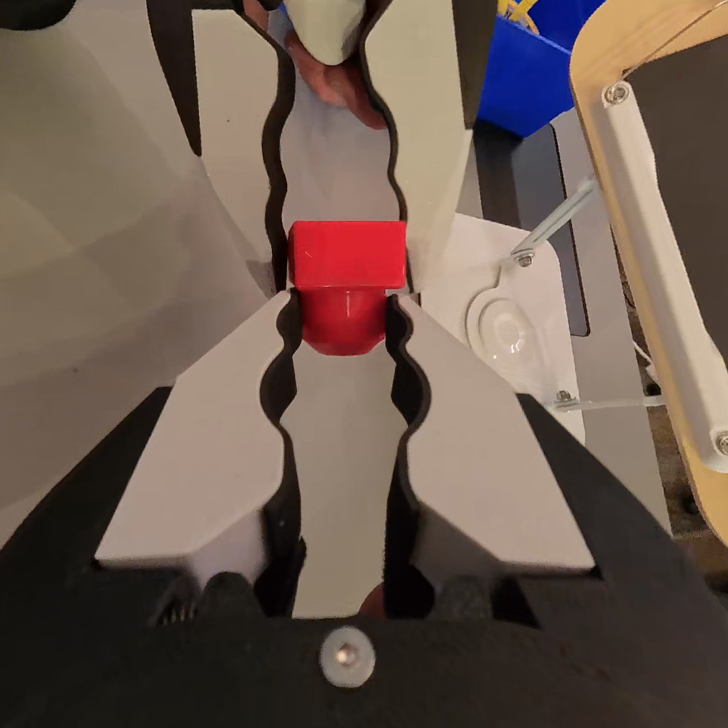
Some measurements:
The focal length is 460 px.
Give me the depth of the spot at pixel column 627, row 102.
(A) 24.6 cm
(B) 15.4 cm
A
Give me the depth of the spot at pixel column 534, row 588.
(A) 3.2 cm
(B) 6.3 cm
B
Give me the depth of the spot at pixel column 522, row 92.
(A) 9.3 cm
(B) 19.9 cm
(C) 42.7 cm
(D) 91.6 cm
C
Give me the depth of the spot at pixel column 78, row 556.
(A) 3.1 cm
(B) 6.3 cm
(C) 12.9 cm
B
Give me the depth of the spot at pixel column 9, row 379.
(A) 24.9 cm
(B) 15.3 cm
A
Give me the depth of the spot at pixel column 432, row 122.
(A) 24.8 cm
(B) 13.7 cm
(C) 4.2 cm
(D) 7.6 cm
B
